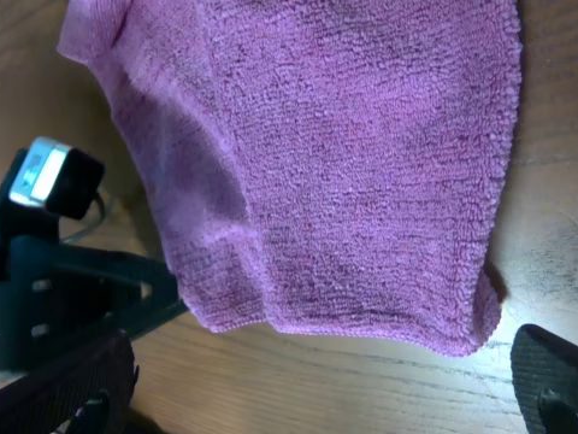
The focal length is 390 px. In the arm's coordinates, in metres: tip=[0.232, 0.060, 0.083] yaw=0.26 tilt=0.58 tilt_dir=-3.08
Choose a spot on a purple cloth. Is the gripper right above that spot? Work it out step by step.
Purple cloth: at (314, 113)
Going straight down, the gripper lands at: (430, 242)
Gap right in the image ≈ -0.061 m
Gap up in the image ≈ 0.051 m
Image right, in the arm's axes = (cos(yaw), sin(yaw)) = (cos(0.26), sin(0.26)) = (0.966, 0.257)
Image up, in the arm's axes = (-sin(yaw), cos(yaw)) = (-0.257, 0.966)
Move = gap right × image right + gap up × image up = -0.061 × (0.966, 0.257) + 0.051 × (-0.257, 0.966) = (-0.072, 0.034) m
Goal = tip + move = (0.232, 0.060) + (-0.072, 0.034) = (0.160, 0.094) m
Length of the move = √((-0.072)² + 0.034²) = 0.080 m
Lined up (within 0.02 m)? 0.080 ≥ 0.02, so no
